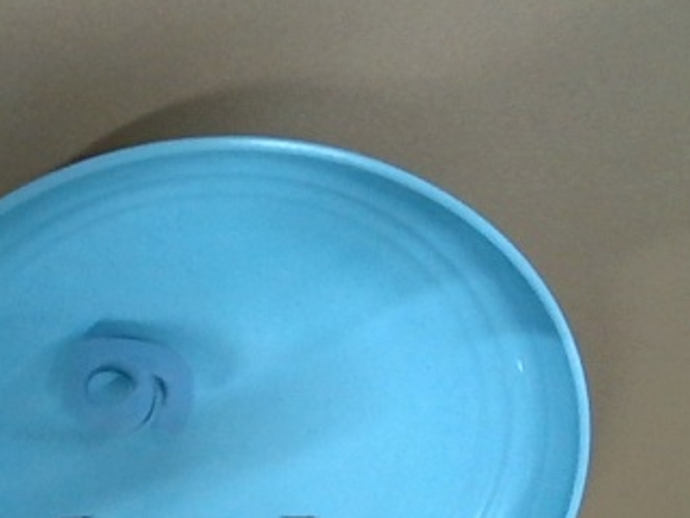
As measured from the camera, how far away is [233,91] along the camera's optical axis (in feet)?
0.65

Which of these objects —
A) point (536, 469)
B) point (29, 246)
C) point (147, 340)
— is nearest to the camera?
point (29, 246)

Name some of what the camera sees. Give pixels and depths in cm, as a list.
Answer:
- mid-blue plate (495,274): 21.6 cm
- small blue letter (125,381): 21.4 cm

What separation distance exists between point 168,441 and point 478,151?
0.11 metres

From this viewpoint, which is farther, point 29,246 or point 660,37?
point 660,37

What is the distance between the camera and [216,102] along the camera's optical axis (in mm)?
198

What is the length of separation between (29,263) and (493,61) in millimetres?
124

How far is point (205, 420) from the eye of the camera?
22.8 cm

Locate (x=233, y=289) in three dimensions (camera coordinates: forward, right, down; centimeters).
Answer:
(21.4, -2.9, 0.8)

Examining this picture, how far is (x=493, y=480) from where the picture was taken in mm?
248

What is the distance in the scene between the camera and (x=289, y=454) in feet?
0.78

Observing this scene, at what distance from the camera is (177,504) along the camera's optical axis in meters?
0.24

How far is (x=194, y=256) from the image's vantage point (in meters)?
0.21

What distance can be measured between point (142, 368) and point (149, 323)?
1.2 cm

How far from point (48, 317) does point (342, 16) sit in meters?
0.10

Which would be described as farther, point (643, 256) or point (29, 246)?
point (643, 256)

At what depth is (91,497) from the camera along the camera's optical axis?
22.8 cm

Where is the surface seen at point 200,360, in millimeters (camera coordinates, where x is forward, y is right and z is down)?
(220, -39, 27)
